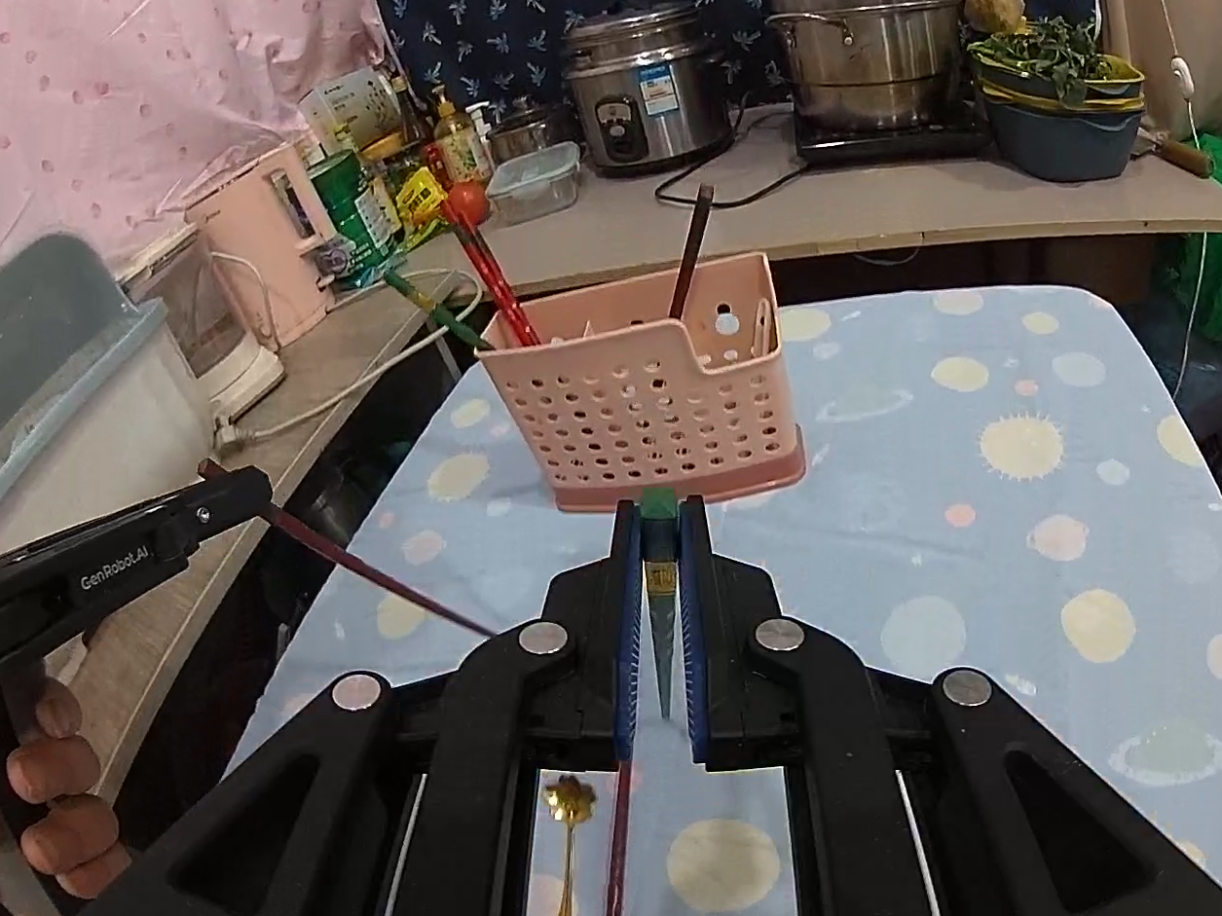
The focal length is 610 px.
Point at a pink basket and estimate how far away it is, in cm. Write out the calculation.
Position in the image: (628, 399)
Edge pixels: (518, 424), (783, 364)
Size in the image = √((783 − 518)² + (424 − 364)²) = 272 px
True size ≈ 17.7 cm
Distance = focal length × true size / size in the image = 610 × 17.7 / 272 = 39.7 cm
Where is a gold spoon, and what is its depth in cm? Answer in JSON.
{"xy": [569, 799], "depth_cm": 24.9}
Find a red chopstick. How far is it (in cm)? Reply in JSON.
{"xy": [271, 514], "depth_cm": 18.9}
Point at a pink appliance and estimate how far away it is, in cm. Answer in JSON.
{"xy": [260, 215], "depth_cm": 64.1}
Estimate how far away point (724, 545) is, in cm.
37.6
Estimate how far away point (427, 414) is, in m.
0.85
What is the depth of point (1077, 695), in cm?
21.8
